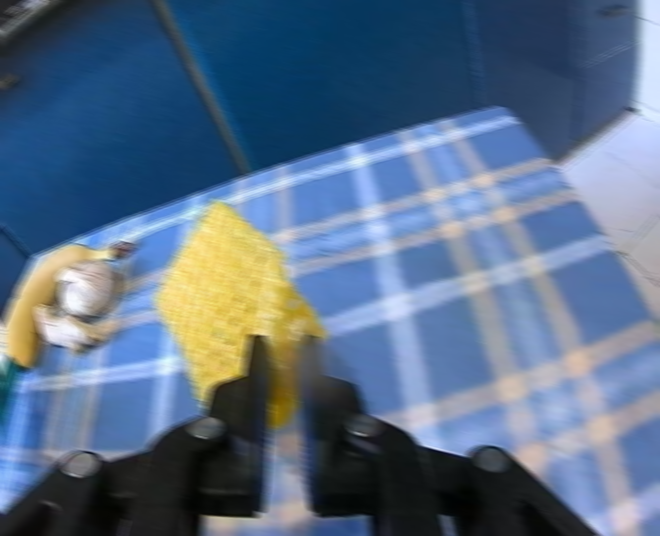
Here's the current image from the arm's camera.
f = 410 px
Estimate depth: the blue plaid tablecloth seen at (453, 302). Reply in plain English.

Maybe 0.226 m.

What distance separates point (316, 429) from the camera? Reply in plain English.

Maybe 0.081 m.

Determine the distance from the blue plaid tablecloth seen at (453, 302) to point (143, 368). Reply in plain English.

Approximately 0.208 m.

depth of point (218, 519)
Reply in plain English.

0.178 m or so.

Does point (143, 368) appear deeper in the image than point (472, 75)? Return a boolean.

false

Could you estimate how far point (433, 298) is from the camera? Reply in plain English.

It's about 0.231 m away.

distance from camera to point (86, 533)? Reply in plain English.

Roughly 0.048 m.

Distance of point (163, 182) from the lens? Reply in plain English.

0.560 m.

